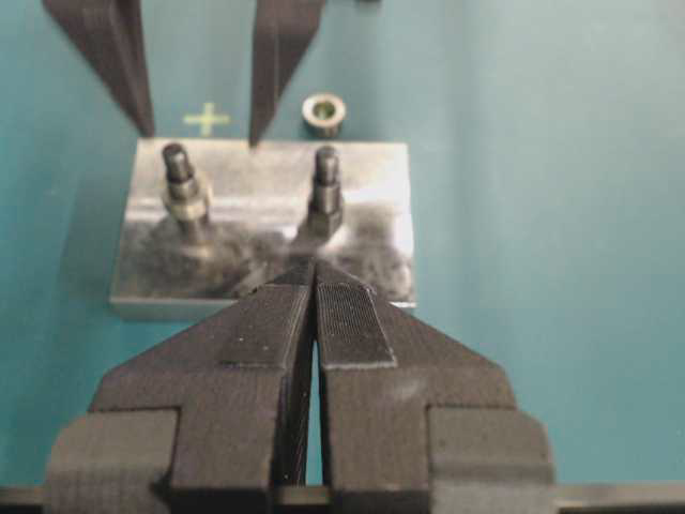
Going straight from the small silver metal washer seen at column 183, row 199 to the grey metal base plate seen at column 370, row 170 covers 10.0 cm.
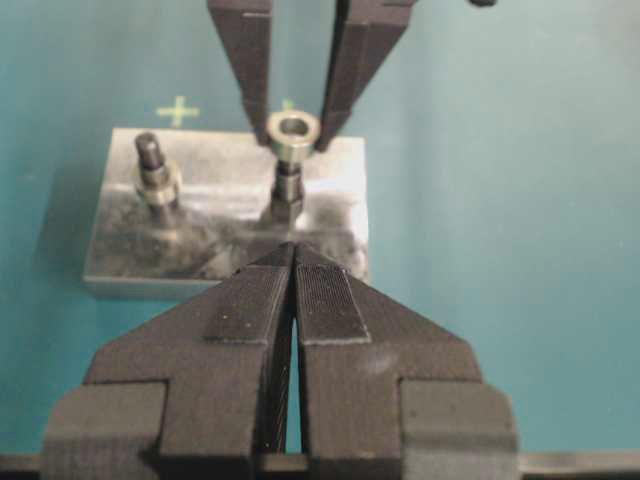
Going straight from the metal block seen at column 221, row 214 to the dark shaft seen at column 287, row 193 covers 4.2 cm.
